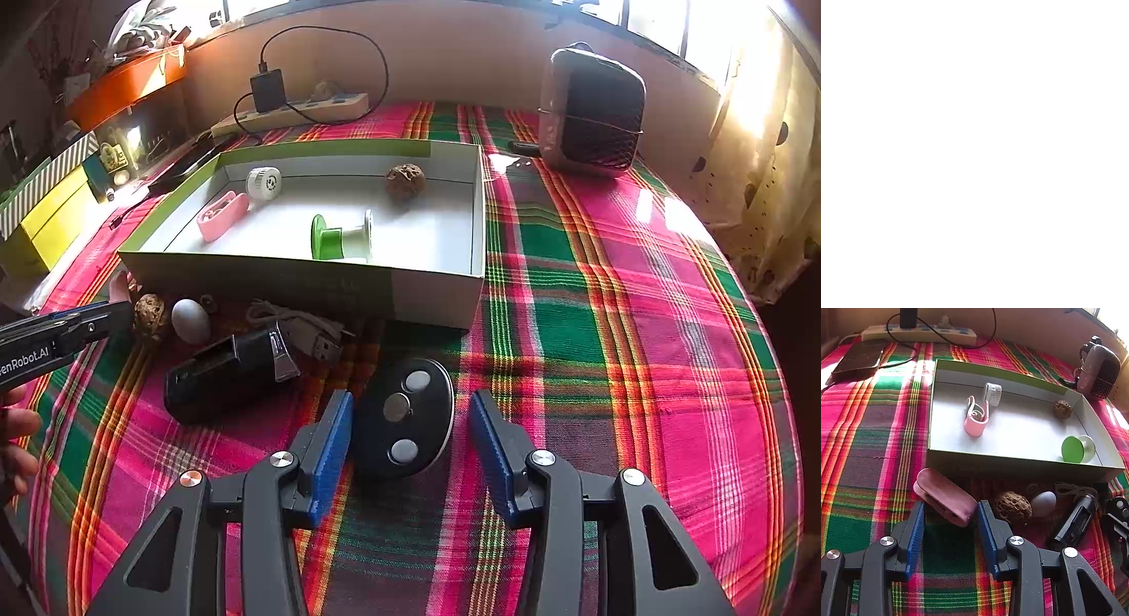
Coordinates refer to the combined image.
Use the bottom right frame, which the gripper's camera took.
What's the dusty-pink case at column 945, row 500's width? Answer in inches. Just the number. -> 0.9
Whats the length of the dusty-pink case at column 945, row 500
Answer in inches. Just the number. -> 1.8
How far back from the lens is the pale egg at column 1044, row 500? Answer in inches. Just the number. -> 4.9
